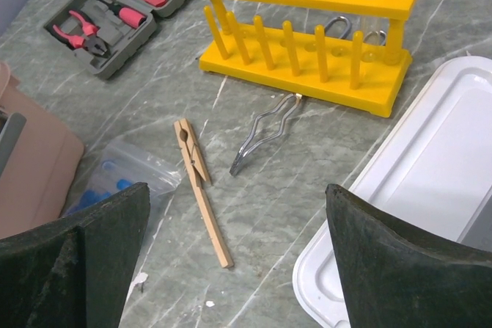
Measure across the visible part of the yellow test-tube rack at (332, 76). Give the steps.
True size: about 19.7 cm
Edges: (213, 37), (401, 47)
Size in pixels = sqrt((401 - 213)^2 + (47 - 37)^2) = 188 px
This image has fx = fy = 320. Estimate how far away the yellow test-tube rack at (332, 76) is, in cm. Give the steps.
Distance = focal length * true size / size in pixels = 320 * 19.7 / 188 = 33.5 cm
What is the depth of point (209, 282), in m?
0.300
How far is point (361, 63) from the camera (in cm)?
32.7
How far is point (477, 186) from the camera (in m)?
0.258
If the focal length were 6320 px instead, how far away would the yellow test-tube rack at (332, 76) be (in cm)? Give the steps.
Distance = focal length * true size / size in pixels = 6320 * 19.7 / 188 = 662.3 cm
